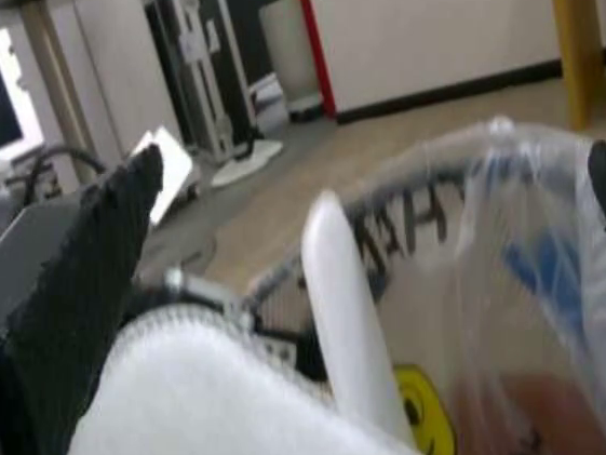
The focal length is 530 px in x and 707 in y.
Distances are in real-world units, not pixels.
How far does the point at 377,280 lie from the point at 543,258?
89mm

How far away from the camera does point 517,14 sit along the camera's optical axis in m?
1.745

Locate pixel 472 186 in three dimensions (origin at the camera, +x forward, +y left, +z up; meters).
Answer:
(0.263, -0.087, 0.016)

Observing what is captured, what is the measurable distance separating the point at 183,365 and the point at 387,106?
1.982 m

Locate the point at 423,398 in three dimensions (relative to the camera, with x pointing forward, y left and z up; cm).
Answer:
(30.5, -7.0, -7.3)

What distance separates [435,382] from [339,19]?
193.3 cm

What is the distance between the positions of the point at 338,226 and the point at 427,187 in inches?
2.18

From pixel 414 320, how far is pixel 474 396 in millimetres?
45

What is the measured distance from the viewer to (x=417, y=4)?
1.912 meters

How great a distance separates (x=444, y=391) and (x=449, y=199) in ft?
0.275

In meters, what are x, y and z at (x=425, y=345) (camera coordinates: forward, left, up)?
(0.301, -0.070, -0.050)

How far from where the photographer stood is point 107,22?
2044 mm

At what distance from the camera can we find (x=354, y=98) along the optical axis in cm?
218.1

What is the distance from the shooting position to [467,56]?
1880 mm

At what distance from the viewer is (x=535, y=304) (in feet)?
0.855

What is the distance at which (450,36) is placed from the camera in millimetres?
1887

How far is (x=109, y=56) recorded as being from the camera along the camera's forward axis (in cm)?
205.4

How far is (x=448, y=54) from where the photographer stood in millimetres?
1912
